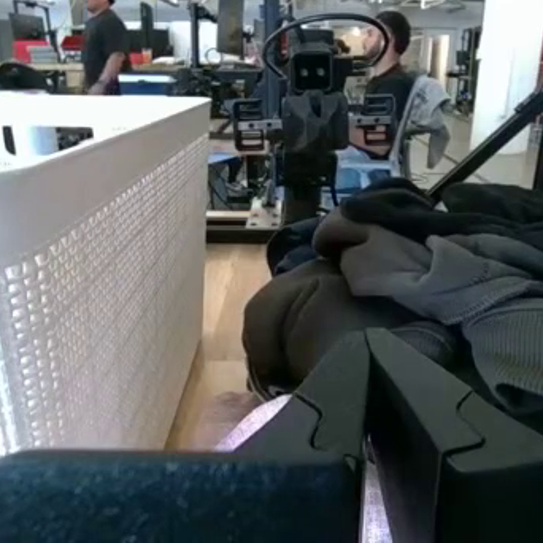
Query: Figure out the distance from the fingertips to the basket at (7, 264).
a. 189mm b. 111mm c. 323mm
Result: b. 111mm
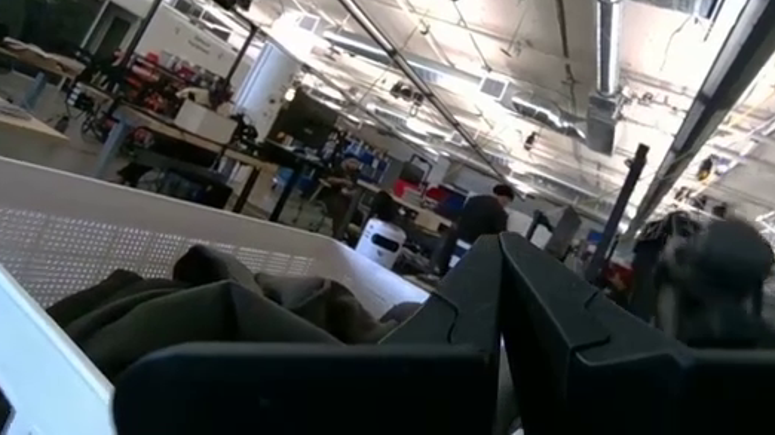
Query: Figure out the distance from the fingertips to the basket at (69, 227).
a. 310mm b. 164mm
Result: a. 310mm
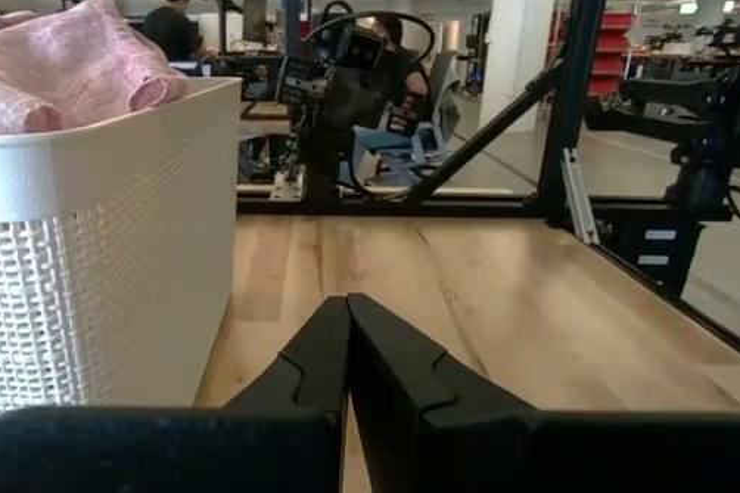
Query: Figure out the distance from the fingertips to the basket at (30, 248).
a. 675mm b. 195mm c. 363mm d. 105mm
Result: d. 105mm
